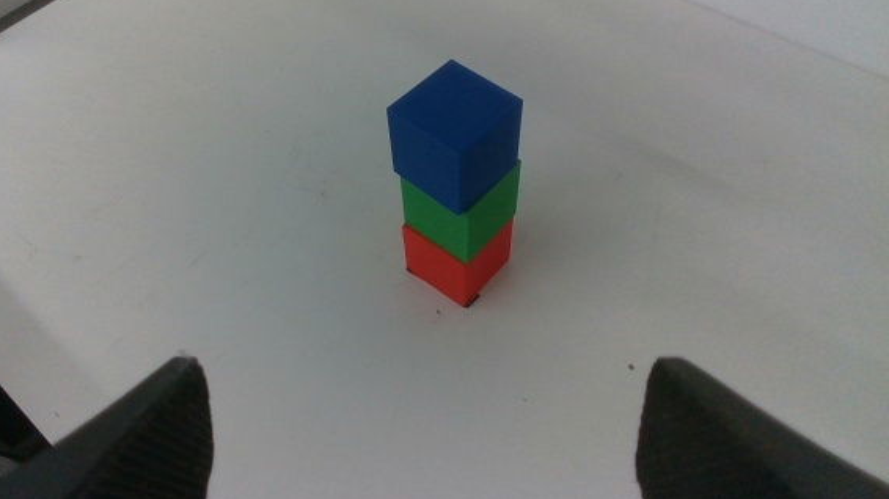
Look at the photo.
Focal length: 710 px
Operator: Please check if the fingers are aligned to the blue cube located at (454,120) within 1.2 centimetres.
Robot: no
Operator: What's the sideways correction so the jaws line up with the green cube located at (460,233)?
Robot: Best guess: 3.4 centimetres right.
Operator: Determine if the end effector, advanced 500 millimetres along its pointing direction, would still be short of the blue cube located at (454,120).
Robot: no
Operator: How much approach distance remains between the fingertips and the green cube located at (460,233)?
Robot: That'd be 27.4 centimetres.
